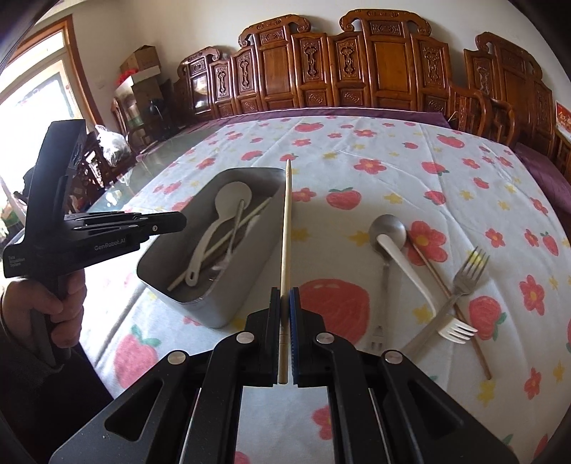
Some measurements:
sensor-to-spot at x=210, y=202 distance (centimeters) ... 30.8
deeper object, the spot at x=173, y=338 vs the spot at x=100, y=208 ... spot at x=100, y=208
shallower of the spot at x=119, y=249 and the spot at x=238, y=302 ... spot at x=119, y=249
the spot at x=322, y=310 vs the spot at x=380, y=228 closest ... spot at x=322, y=310
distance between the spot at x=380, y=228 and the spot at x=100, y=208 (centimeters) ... 80.2
